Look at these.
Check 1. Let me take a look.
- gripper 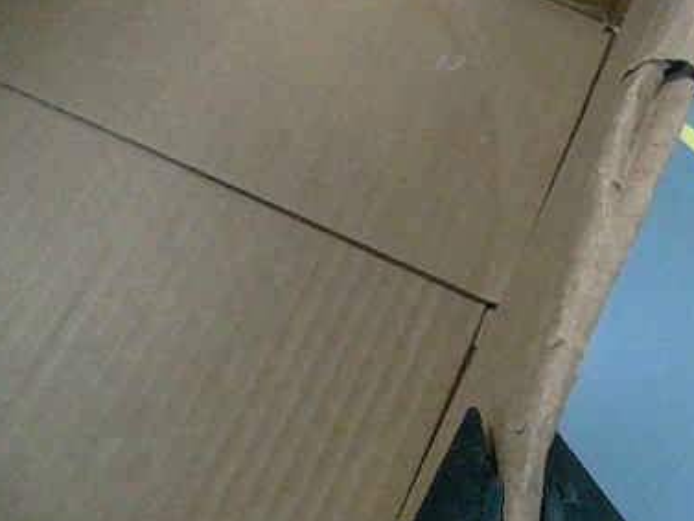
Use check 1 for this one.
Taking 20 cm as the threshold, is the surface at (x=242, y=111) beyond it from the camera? Yes
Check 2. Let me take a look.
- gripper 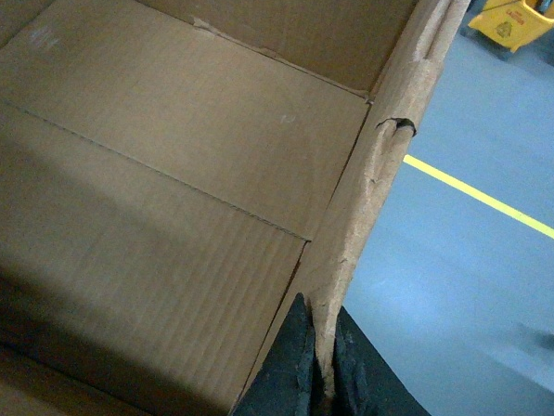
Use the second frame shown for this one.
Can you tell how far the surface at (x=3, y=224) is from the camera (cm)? 25.6
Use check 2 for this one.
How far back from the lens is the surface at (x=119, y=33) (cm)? 33.2
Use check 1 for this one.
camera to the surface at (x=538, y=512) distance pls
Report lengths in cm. 7.3
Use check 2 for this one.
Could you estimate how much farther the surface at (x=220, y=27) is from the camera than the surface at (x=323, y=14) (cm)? 5.4
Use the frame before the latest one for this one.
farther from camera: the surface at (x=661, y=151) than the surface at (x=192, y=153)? No
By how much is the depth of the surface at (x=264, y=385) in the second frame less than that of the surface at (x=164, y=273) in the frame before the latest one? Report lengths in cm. 21.0
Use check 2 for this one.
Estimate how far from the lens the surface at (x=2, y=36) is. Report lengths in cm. 30.8
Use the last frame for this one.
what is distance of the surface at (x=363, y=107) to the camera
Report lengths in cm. 32.1
